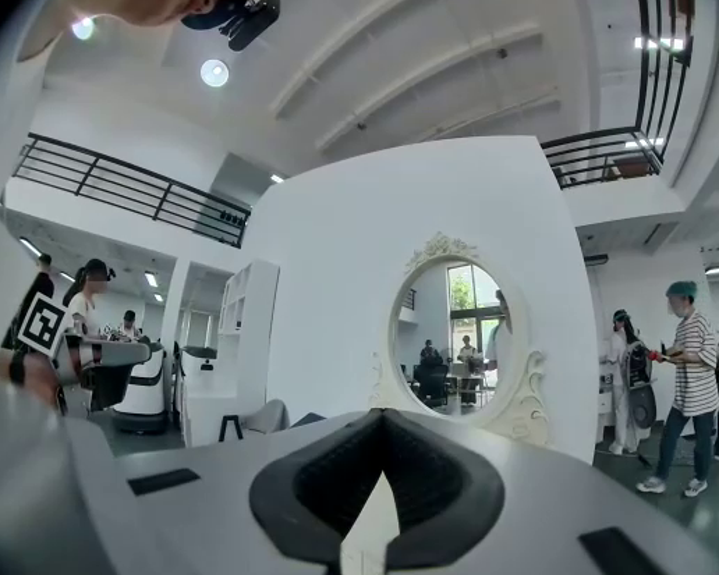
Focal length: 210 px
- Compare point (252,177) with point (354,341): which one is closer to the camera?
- Point (354,341).
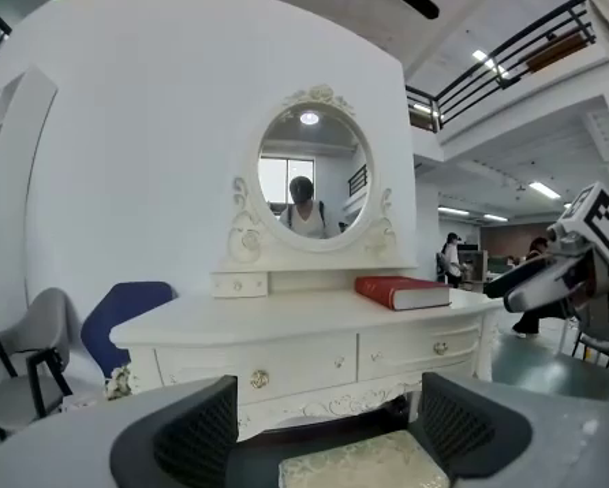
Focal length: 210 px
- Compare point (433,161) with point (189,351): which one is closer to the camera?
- Point (189,351).
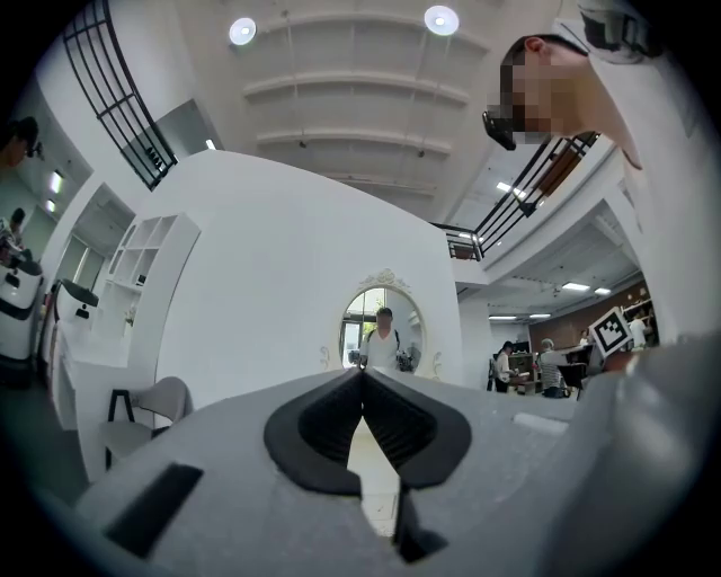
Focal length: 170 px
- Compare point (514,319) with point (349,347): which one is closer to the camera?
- Point (349,347).
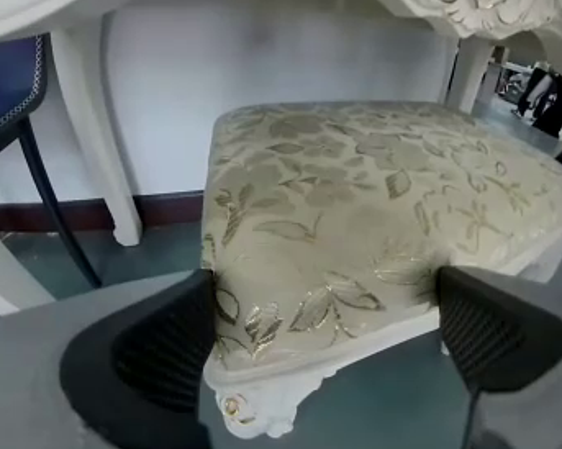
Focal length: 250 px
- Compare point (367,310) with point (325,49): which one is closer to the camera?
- Point (367,310).
